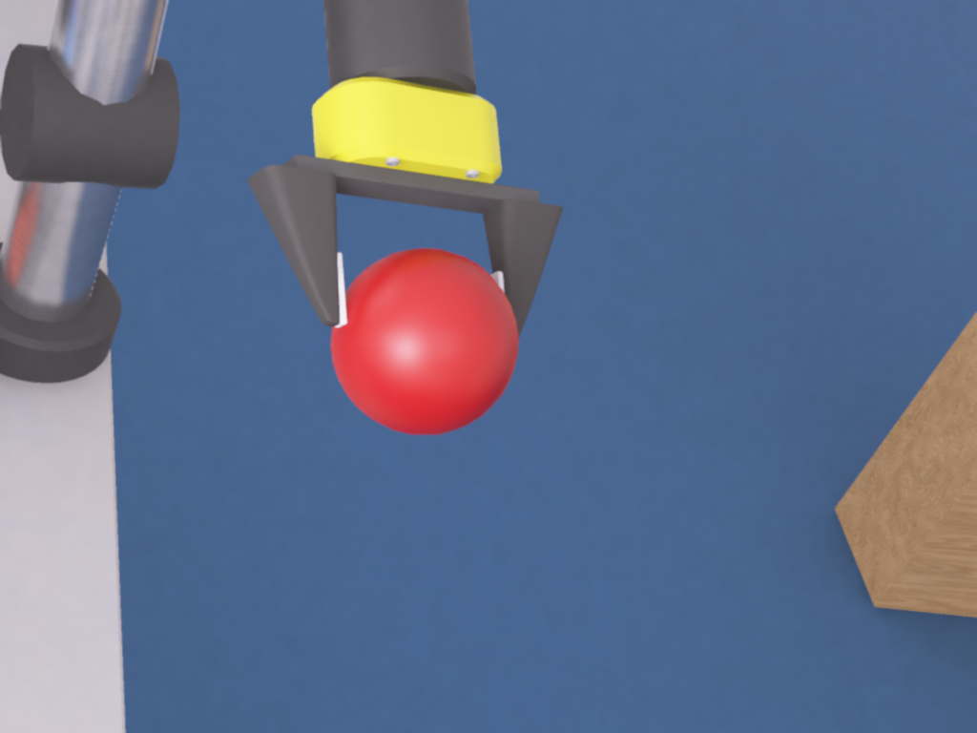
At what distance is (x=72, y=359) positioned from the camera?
3.510 ft

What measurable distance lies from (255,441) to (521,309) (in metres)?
1.54

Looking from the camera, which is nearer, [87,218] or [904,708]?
[87,218]

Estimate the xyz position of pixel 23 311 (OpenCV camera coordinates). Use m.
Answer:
(-0.275, -0.032, 1.062)

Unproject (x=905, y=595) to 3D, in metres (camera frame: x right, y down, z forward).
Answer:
(0.548, 0.300, 2.355)

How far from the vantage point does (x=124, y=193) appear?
242.4 centimetres

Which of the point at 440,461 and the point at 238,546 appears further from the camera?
the point at 440,461

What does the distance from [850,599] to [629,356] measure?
0.47 metres

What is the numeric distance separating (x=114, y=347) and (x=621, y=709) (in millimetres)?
755

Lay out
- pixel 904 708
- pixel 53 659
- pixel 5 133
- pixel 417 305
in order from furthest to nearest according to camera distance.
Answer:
pixel 904 708
pixel 5 133
pixel 53 659
pixel 417 305

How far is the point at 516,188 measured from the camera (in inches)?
26.46

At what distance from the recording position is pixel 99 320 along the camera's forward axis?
3.558 feet

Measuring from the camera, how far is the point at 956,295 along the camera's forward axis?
9.908 ft

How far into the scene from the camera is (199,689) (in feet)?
6.17

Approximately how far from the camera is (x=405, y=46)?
2.098 feet

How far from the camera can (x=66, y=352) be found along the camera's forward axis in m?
1.06

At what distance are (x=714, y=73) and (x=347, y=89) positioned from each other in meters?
2.72
